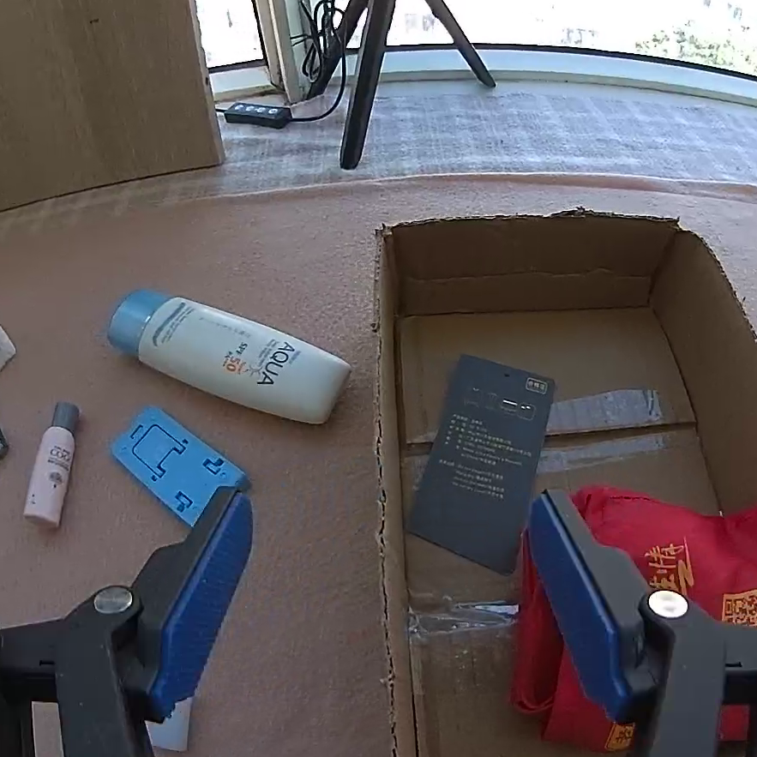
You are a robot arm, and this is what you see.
Q: Would pulling the dark card @ x=473, y=490 toward the small white bottle @ x=225, y=355 mean dragging it to the left in the image?
A: yes
Q: Pick the item nearer the photo's right edge: the small white bottle @ x=225, y=355 or the dark card @ x=473, y=490?
A: the dark card
